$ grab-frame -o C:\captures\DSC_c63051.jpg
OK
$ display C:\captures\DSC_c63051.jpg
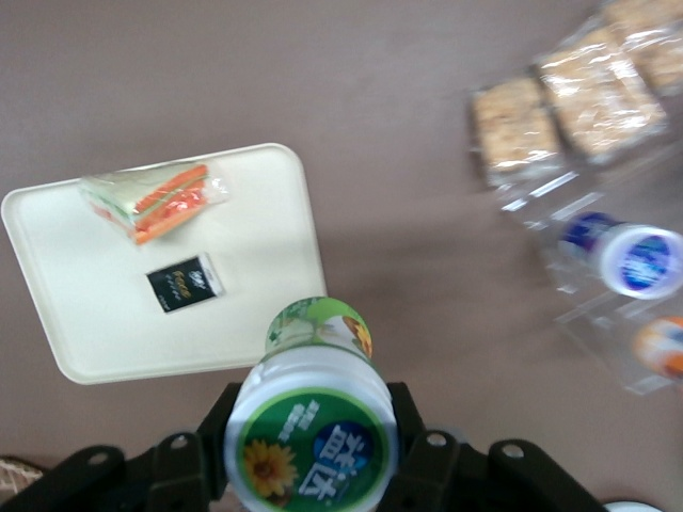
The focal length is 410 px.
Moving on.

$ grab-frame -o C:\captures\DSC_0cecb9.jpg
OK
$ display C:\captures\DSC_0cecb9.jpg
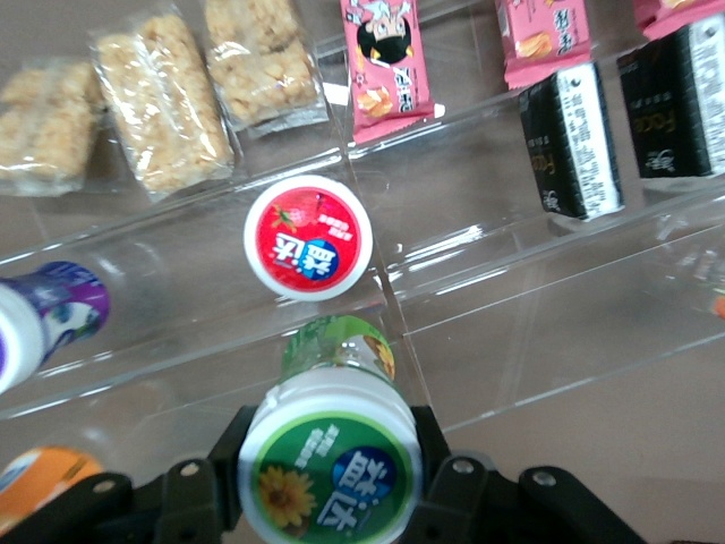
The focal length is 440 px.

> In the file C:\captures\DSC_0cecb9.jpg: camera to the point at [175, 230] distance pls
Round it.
The camera is 0.35 meters from the point at [175, 230].
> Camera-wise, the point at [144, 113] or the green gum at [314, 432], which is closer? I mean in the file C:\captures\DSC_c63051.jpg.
The green gum at [314, 432].
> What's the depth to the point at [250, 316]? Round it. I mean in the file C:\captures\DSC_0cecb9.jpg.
Looks like 0.36 meters.
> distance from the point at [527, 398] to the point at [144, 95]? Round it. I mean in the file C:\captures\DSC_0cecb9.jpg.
~0.39 meters
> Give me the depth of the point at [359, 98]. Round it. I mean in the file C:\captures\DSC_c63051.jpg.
Roughly 0.45 meters from the viewpoint.
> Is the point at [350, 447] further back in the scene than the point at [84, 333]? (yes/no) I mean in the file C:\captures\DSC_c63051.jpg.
No
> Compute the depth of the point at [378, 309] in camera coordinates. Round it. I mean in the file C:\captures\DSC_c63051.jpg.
Roughly 0.51 meters from the viewpoint.
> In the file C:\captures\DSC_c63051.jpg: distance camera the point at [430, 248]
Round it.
0.48 meters.
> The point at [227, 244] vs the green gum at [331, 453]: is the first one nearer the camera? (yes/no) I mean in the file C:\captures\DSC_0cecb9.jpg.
No
